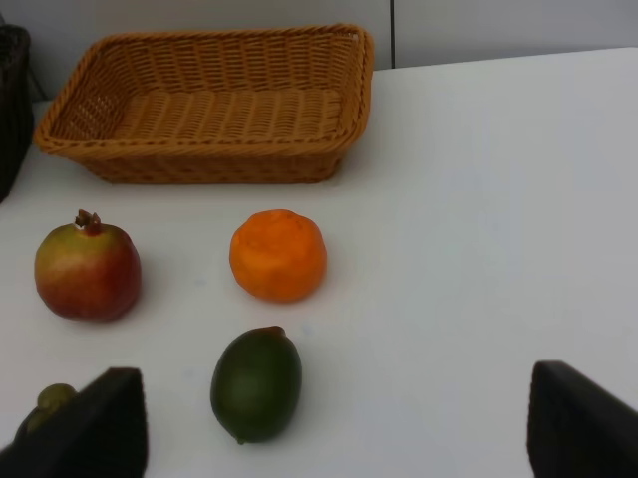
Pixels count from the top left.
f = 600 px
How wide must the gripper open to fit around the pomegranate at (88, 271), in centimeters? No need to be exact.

Roughly 8 cm.

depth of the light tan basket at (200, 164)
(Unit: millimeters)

Depth: 532 mm.

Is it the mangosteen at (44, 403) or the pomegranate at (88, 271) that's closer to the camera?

The mangosteen, by the look of it.

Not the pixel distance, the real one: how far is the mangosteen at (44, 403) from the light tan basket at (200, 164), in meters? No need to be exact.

About 0.24 m apart.

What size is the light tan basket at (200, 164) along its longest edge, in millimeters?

It's about 303 mm long.

